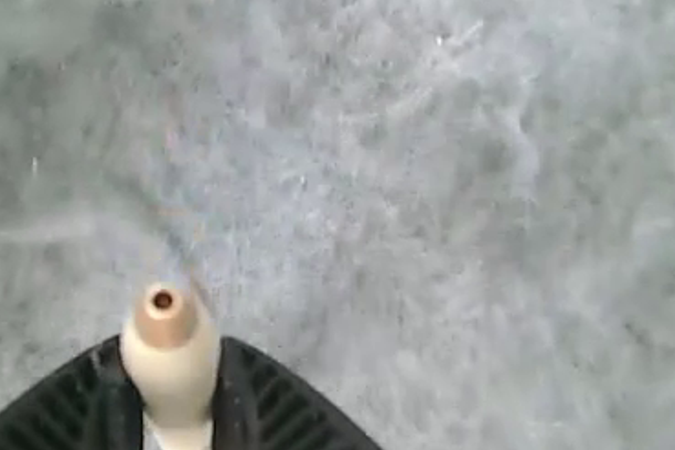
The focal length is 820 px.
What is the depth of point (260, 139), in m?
0.21
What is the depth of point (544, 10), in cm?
19.8
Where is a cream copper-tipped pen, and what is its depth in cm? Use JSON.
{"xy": [169, 341], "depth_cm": 11.3}
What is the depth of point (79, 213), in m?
0.21
